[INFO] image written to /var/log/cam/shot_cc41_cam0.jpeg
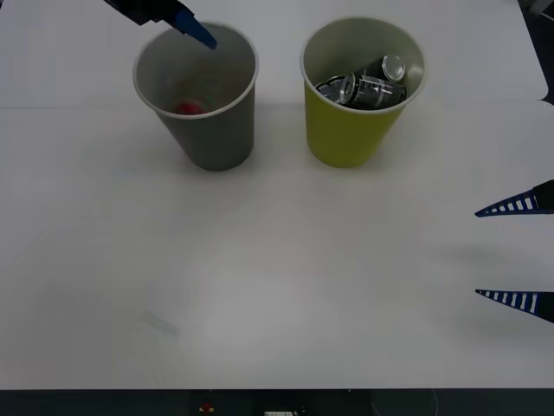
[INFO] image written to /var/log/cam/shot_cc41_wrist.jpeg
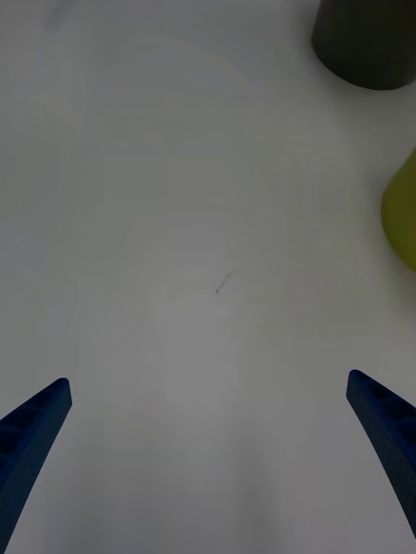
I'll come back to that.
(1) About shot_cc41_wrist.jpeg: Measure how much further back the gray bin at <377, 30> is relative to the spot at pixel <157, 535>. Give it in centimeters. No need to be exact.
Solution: Roughly 16 cm
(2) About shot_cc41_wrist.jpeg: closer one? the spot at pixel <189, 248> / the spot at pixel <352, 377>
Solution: The spot at pixel <352, 377>
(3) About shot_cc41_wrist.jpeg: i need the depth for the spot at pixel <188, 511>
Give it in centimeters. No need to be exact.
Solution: Roughly 28 cm
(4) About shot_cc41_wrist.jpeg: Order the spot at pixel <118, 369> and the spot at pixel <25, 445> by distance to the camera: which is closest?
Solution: The spot at pixel <25, 445>
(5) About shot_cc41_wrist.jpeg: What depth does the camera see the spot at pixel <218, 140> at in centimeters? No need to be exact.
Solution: Roughly 43 cm
